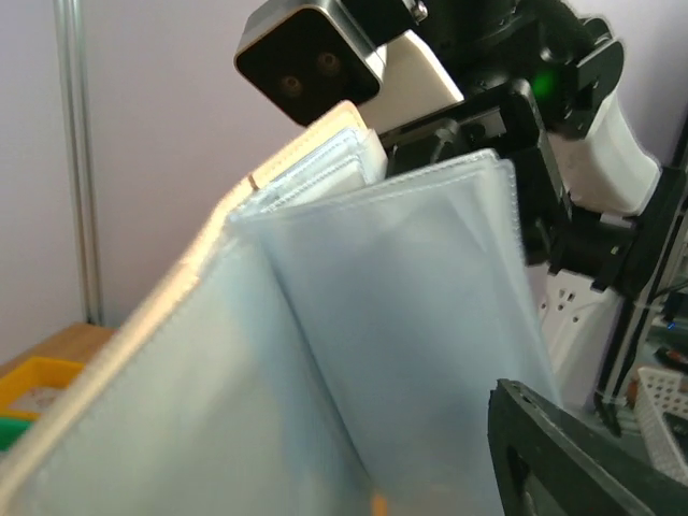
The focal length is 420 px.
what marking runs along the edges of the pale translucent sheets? A line of stitching
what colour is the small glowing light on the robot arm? Green
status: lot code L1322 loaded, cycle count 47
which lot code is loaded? The loaded lot code is L1322.
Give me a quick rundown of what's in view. A black and white robot arm is reaching in at the upper right, next to pale, translucent sheets with stitched edges that fill much of the foreground. A dark gripper part shows at the lower right, with a yellow bin at the left and a white perforated basket at the right. Behind it all is a plain pale wall or panel.
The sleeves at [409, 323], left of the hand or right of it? right
